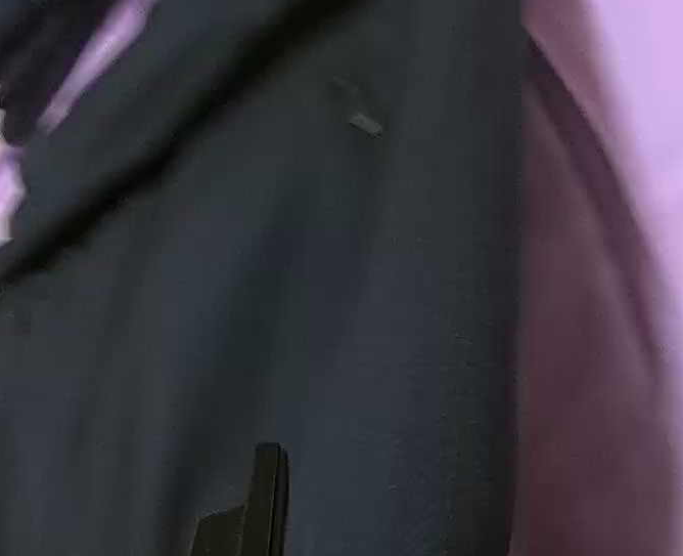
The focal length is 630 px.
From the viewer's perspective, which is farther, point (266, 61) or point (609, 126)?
point (266, 61)

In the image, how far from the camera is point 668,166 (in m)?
0.144

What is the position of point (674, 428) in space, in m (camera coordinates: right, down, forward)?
(0.070, 0.031, 0.116)

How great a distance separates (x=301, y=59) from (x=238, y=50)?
37mm

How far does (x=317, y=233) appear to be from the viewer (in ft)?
0.710

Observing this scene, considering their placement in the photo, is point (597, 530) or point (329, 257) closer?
point (597, 530)

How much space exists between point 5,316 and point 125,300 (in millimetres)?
200

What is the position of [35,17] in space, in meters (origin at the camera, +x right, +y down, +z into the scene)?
(-0.374, -0.327, 0.669)

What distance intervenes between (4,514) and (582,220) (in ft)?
0.965

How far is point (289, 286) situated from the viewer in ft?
0.695

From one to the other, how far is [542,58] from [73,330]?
0.267 m

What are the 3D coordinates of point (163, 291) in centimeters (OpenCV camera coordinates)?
(-7.7, 0.6, 26.4)

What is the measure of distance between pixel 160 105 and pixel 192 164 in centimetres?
5.1

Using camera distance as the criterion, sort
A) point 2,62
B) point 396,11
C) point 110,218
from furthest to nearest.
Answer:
point 2,62, point 110,218, point 396,11

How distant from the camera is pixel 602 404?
0.130 meters

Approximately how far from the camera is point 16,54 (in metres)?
0.723

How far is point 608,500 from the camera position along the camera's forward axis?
119mm

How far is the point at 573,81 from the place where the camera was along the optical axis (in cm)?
18.0

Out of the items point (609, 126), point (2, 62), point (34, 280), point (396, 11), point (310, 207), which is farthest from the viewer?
point (2, 62)

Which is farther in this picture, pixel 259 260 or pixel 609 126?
pixel 259 260

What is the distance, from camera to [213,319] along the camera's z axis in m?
0.225

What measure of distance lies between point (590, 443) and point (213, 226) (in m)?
0.182

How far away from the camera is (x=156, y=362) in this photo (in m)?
0.237
